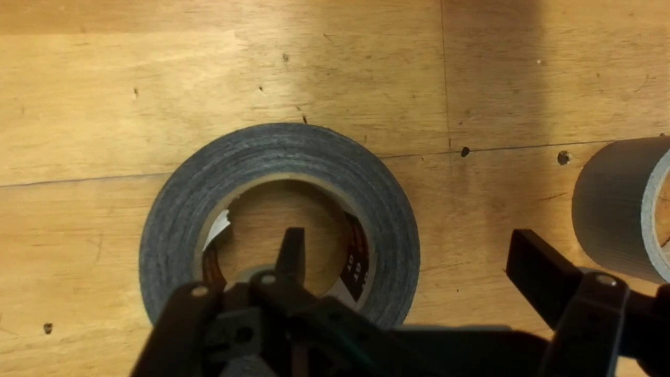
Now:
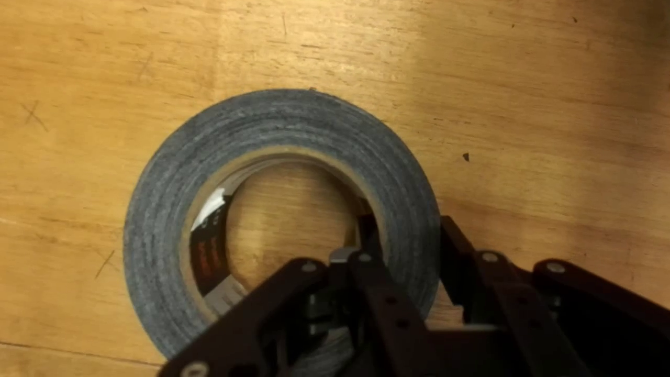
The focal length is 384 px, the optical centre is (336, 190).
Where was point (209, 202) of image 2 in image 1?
moved
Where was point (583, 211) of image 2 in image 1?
out of view
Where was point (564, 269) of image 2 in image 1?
on the gripper
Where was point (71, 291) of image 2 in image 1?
out of view
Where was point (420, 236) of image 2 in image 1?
moved
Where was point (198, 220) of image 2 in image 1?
moved
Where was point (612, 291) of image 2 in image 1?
on the gripper
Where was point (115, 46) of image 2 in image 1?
out of view
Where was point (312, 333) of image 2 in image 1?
on the gripper
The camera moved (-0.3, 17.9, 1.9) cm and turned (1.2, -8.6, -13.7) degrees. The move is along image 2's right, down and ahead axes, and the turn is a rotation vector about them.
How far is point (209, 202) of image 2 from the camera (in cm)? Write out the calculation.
In image 1: it moved, so can't triangulate
Depth by eye ≈ 14.8 cm
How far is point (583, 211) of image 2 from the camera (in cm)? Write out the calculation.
In image 1: out of view, so can't triangulate
Depth by eye ≈ 21.5 cm
